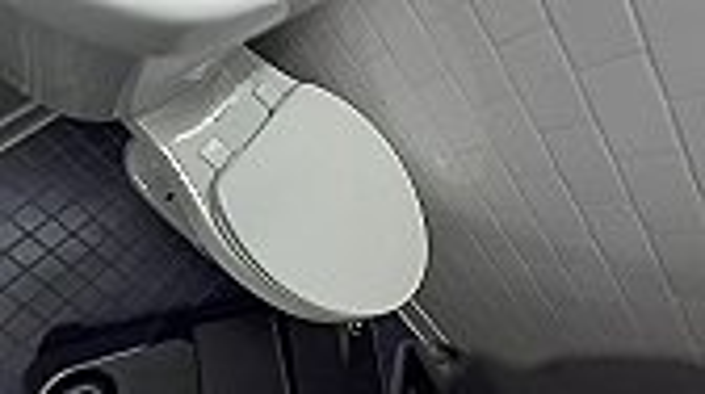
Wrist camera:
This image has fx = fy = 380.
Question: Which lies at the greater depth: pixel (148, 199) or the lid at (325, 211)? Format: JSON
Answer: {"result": "pixel (148, 199)"}

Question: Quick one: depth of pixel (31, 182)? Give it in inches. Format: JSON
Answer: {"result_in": 30.9}

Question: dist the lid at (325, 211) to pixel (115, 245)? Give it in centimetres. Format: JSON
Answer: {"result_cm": 55.5}

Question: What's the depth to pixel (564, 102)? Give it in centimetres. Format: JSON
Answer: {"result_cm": 51.5}

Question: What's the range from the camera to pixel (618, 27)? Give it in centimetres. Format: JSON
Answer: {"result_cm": 42.1}

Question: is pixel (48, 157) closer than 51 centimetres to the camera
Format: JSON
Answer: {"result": false}

